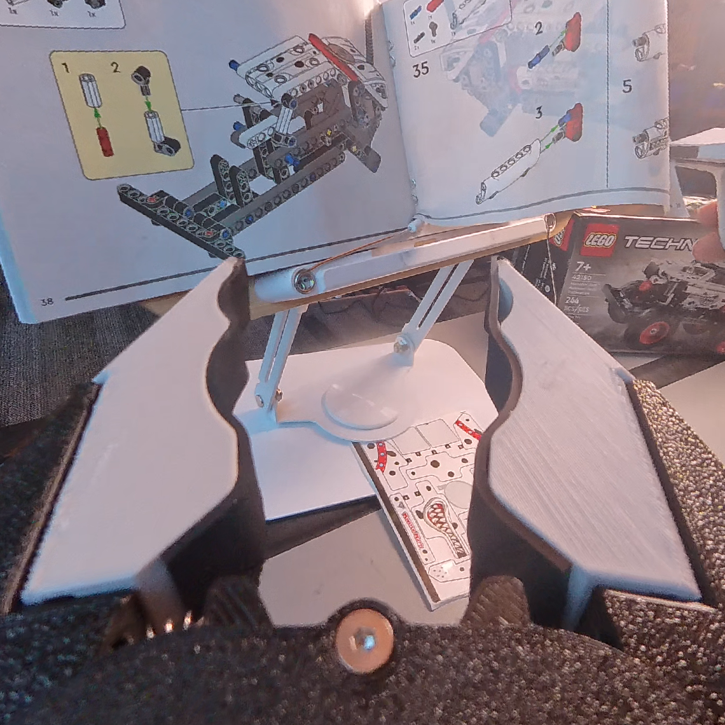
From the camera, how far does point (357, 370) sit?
1.468 ft

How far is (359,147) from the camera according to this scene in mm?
249

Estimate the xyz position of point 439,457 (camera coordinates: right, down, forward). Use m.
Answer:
(0.057, 0.065, 0.373)

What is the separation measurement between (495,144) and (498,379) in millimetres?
181

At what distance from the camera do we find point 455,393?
43.4 cm

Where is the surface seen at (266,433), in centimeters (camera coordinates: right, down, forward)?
(-6.8, 4.9, 38.4)

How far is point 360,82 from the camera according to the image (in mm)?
247

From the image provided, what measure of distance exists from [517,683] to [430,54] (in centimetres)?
27.2

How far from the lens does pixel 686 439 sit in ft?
0.263

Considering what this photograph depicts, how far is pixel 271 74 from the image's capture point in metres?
0.221

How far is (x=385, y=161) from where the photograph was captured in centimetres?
26.1

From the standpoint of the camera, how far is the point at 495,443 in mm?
81
